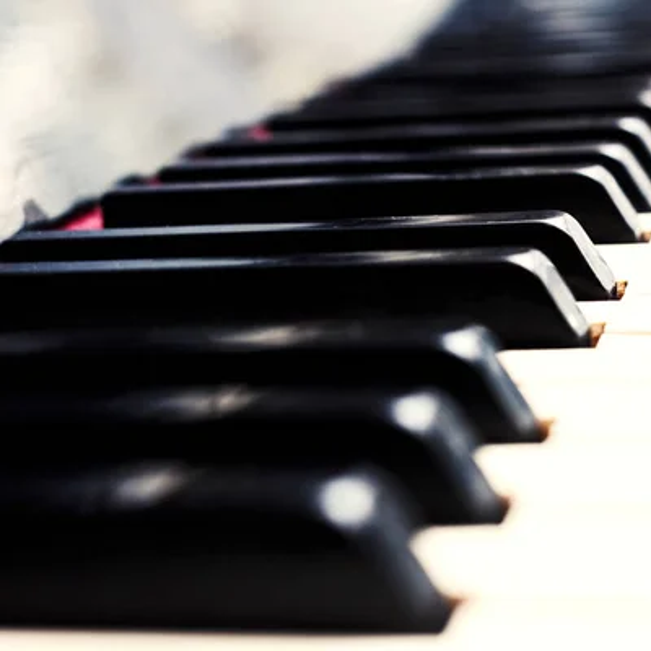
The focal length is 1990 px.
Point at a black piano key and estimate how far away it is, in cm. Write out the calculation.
Pixel: (381, 200)
Endpoints: (103, 200), (625, 200)
Apparent span = 625 - 103 = 522 px
True span ≈ 8.4 cm
Distance from the camera = focal length × true span / apparent span = 1990 × 8.4 / 522 = 32.0 cm
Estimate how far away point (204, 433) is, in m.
0.231
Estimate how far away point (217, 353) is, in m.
0.249
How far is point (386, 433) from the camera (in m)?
0.229
